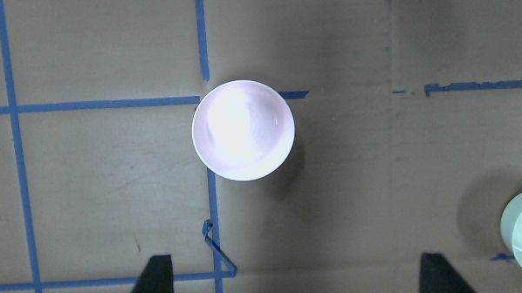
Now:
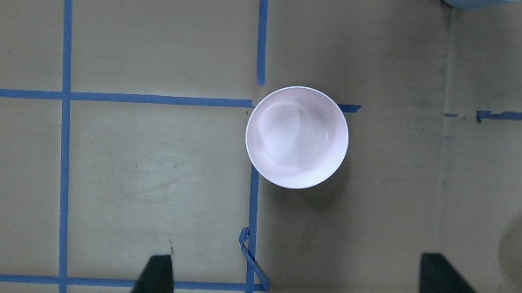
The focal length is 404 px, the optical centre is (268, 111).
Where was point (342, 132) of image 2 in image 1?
[289, 121]
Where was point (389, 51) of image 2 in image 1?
[331, 33]
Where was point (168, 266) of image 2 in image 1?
on the gripper
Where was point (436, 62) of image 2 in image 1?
[379, 40]
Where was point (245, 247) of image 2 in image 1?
[209, 238]
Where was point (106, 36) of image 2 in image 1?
[44, 46]
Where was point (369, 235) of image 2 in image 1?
[329, 216]
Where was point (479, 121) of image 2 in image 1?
[428, 95]
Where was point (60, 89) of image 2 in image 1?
[6, 103]
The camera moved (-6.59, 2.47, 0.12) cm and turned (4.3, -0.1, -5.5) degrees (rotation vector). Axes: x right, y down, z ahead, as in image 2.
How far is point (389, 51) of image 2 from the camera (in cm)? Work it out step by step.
In image 1: (331, 33)
Lens distortion: small
Corrected for the turn = (331, 33) rotated by (-4.3, 0.1, 5.5) degrees = (337, 70)
Parallax in x = 337 - 389 = -52 px
Pixels from centre = 337 - 268 = 69 px
Depth = (focal length * move right - pixels from centre * move ahead) / parallax = (404 * (-6.59) - 69 * 0.12) / (-52) = (-2662.36 - 8.28) / (-52) = -2670.64 / (-52) = 51.4 cm
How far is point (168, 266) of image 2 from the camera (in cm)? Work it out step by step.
In image 1: it moves with the camera, so can't triangulate
Estimated depth ≈ 13.9 cm
